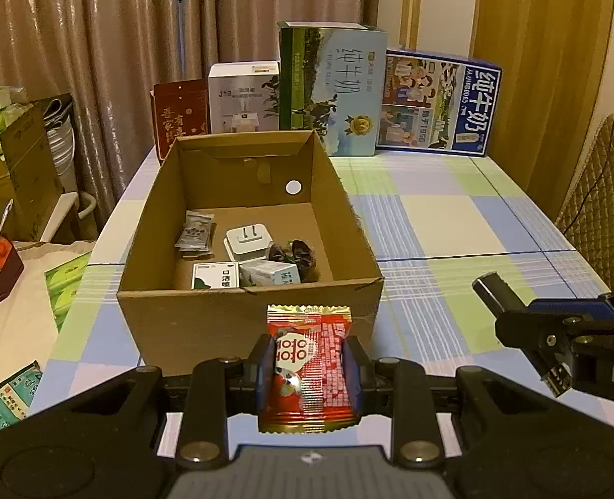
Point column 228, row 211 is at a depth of 596mm.
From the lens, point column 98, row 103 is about 1434mm away.
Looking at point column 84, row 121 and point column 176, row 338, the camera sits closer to point column 176, row 338.
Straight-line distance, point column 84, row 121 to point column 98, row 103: 100mm.
